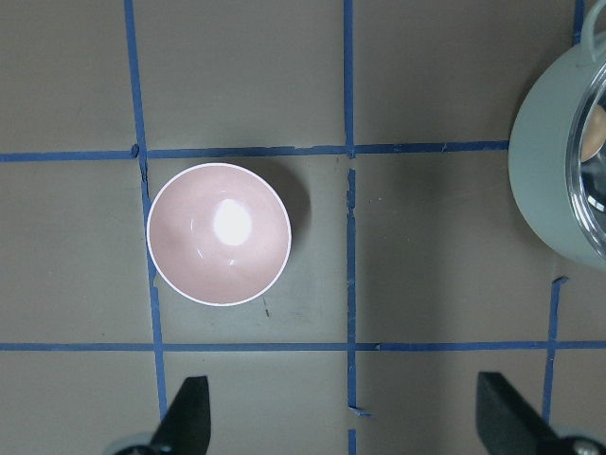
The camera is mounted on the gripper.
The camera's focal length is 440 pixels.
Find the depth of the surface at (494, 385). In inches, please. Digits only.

5.3

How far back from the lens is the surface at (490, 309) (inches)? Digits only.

20.5

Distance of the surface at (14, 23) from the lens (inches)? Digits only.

19.2

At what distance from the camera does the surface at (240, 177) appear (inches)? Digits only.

18.4

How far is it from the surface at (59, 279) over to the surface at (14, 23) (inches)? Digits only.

11.7

